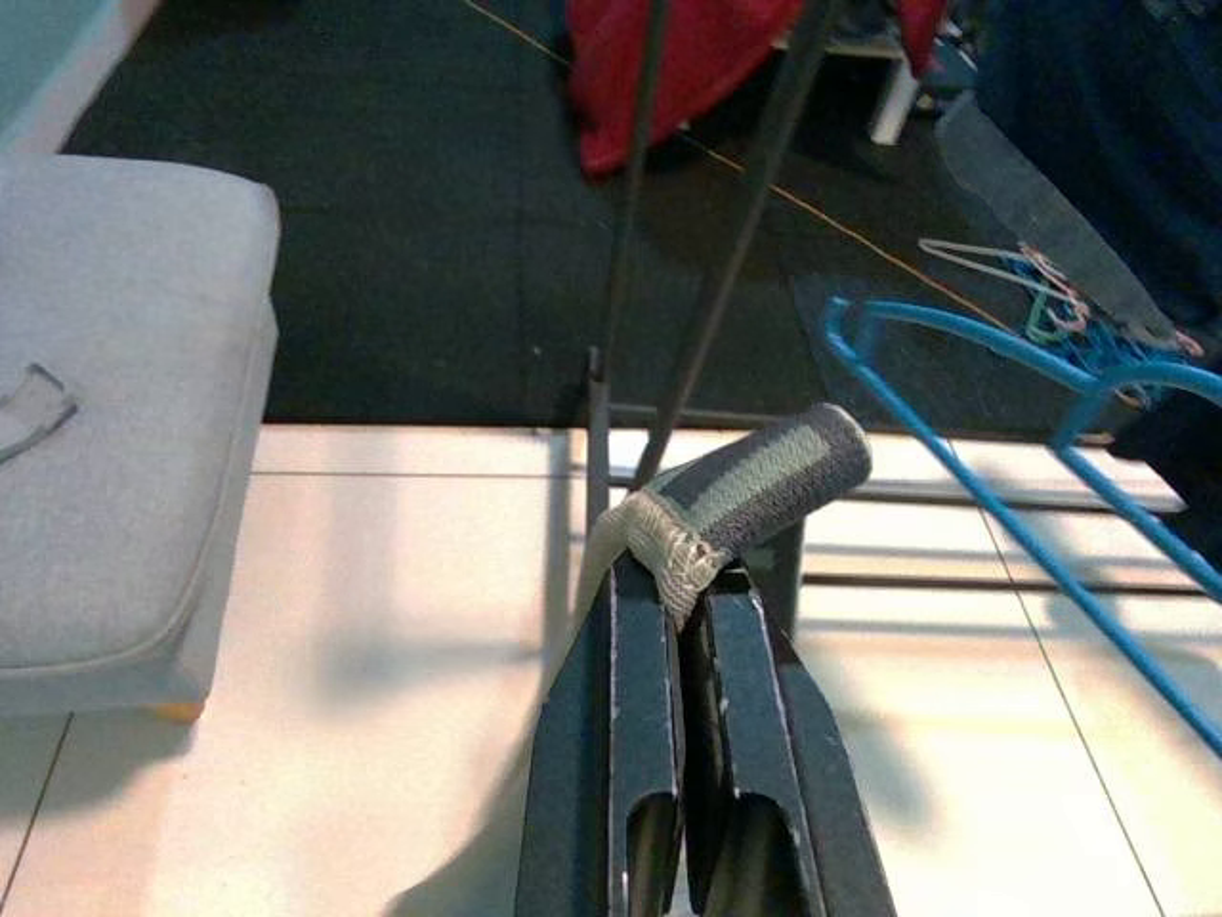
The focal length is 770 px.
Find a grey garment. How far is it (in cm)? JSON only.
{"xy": [986, 163], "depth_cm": 49.1}
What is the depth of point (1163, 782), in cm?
87.6
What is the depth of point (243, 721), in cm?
78.7
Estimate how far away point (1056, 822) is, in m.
0.832
